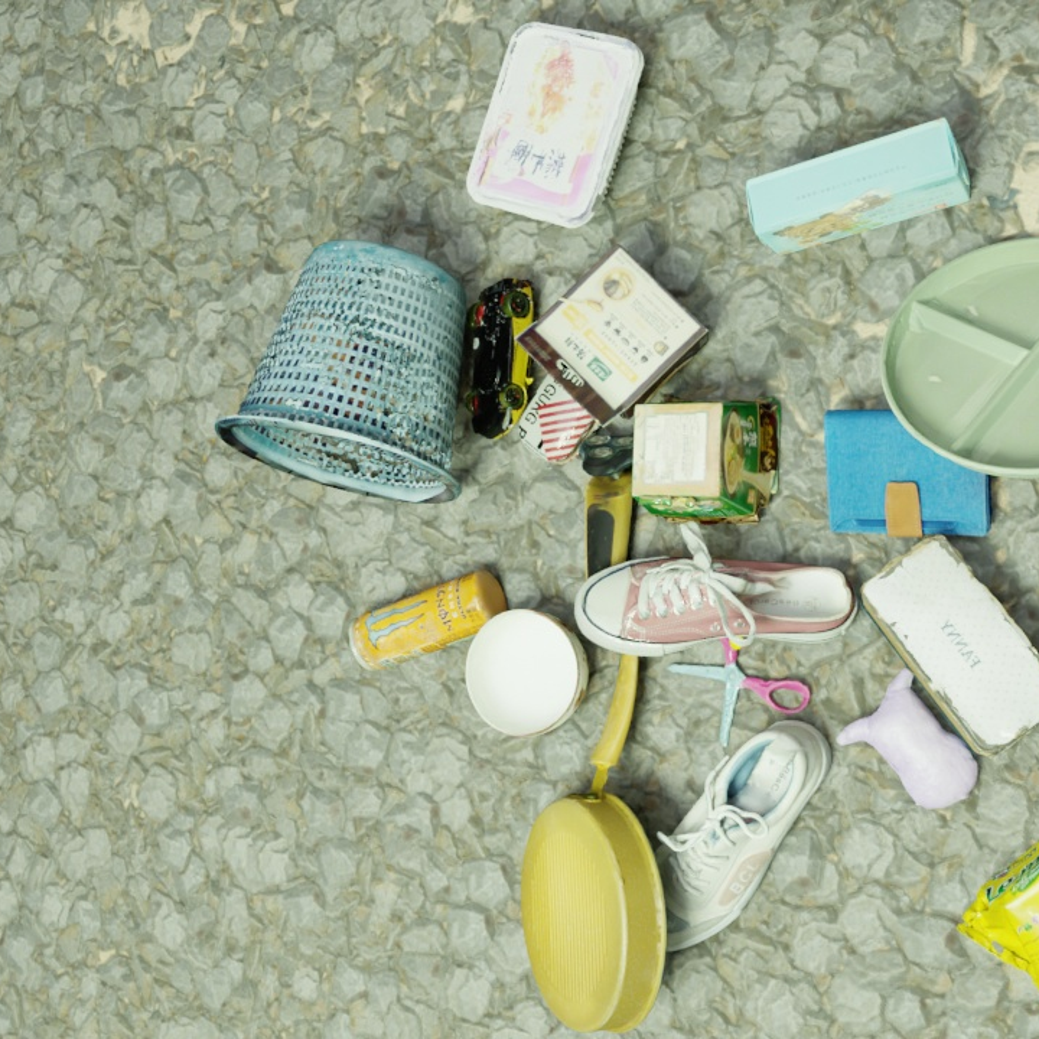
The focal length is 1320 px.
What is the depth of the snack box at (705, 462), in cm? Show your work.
Endpoints: (632, 461), (779, 461)
Real size: about 12.5 cm
Size in the image = 779 - 632 = 147 px
Depth = focal length * real size / size in the image = 1320 * 12.5 / 147 = 112.2 cm
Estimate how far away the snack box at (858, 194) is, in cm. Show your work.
Endpoints: (751, 223), (963, 156)
Real size: about 18.6 cm
Size in the image = sqrt((963 - 751)^2 + (223 - 156)^2) = 222 px
Depth = focal length * real size / size in the image = 1320 * 18.6 / 222 = 110.6 cm
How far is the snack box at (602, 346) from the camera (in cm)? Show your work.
Endpoints: (560, 385), (665, 289)
Real size: about 12.4 cm
Size in the image = sqrt((665 - 560)^2 + (385 - 289)^2) = 142 px
Depth = focal length * real size / size in the image = 1320 * 12.4 / 142 = 115.3 cm
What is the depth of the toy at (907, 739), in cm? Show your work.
Endpoints: (877, 706), (966, 797)
Real size: about 10.3 cm
Size in the image = sqrt((966 - 877)^2 + (797 - 706)^2) = 127 px
Depth = focal length * real size / size in the image = 1320 * 10.3 / 127 = 107.1 cm
